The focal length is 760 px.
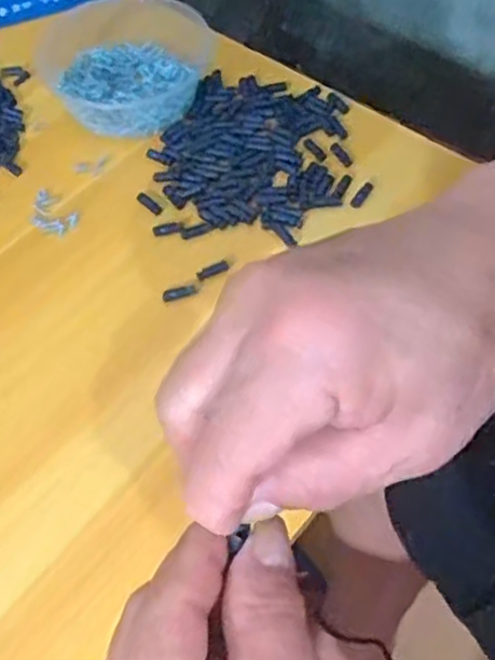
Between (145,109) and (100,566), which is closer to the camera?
(100,566)

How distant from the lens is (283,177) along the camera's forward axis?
57.8cm

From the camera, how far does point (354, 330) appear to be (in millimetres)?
194

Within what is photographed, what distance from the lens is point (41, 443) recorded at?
0.48 metres

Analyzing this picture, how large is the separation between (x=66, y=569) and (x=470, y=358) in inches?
12.38

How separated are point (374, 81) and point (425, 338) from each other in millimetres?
956

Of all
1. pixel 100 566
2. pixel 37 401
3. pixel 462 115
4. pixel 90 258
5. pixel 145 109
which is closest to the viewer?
pixel 100 566

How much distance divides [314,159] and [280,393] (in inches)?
16.71

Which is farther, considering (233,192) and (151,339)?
(233,192)

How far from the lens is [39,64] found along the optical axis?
644mm

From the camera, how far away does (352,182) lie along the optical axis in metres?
0.58

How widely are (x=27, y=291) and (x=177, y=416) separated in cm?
33.9

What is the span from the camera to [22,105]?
2.061ft

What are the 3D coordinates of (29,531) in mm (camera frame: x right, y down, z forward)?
(-128, 118, 451)

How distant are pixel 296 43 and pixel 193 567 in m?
0.99

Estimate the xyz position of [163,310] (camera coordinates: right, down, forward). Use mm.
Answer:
(-58, -14, 521)

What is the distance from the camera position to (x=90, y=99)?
60.9 centimetres

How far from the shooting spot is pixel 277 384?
19.3 cm

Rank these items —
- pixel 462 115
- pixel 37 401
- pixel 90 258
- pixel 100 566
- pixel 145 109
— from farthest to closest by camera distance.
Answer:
pixel 462 115 → pixel 145 109 → pixel 90 258 → pixel 37 401 → pixel 100 566

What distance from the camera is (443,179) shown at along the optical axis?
1.859 feet

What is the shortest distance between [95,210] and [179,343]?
135 mm

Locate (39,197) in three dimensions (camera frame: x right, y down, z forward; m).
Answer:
(-0.160, -0.102, 0.574)

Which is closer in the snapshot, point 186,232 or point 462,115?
point 186,232
